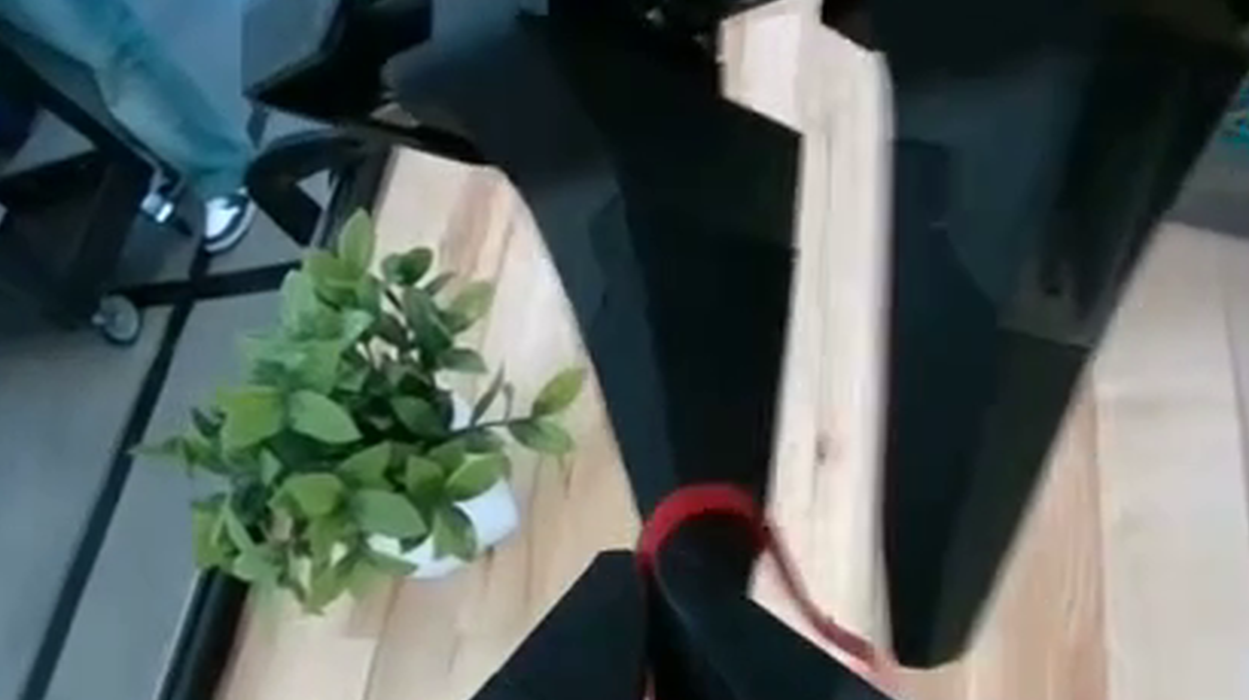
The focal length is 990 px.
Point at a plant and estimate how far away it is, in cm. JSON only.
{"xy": [336, 458], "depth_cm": 35.6}
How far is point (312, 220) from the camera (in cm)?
69.1
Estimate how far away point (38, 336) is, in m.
2.505
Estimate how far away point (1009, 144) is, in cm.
8.7
